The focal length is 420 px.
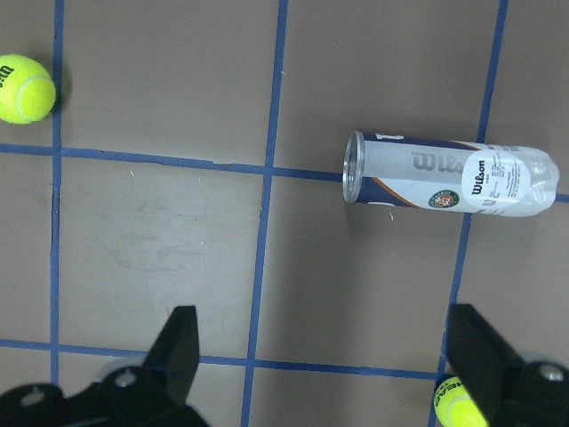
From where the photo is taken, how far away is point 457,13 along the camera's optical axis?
457mm

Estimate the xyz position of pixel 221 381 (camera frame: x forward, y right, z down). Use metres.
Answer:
(0.519, -0.087, 0.211)

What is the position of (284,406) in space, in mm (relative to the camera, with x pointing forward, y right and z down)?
(527, -9, 246)

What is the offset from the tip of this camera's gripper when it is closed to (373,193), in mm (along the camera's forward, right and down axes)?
(262, 72, -57)

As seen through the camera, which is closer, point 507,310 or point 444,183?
point 444,183

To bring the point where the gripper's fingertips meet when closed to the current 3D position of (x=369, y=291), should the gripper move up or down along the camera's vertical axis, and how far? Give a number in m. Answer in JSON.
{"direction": "down", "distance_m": 0.058}

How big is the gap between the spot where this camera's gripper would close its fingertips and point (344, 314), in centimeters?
36.5

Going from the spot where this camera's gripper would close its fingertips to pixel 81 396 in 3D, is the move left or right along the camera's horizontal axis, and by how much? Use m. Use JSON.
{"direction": "left", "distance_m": 0.063}

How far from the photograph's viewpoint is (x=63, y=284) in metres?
0.49

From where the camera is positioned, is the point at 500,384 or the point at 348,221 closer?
the point at 500,384

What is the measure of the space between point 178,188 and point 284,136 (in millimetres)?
135

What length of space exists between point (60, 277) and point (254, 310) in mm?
232

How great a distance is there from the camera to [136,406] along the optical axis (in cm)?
8.8

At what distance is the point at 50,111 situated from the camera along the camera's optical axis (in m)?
0.46

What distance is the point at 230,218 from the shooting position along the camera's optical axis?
486 mm

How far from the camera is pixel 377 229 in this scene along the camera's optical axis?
49.5 cm

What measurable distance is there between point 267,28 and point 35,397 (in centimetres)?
43.6

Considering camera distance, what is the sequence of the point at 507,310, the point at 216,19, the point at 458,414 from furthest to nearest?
the point at 507,310 > the point at 458,414 > the point at 216,19

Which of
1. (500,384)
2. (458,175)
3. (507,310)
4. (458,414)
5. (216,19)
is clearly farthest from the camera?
(507,310)

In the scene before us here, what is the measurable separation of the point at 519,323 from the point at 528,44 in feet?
1.09

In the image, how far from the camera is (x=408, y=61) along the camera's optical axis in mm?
464

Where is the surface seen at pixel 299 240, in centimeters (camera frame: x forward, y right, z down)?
(49.3, 0.9, 3.4)

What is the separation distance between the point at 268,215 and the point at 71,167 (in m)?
0.23

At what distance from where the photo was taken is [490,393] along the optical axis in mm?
112

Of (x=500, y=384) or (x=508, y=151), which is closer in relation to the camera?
(x=500, y=384)

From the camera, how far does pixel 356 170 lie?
41.2cm

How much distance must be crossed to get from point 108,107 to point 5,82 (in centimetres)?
9.7
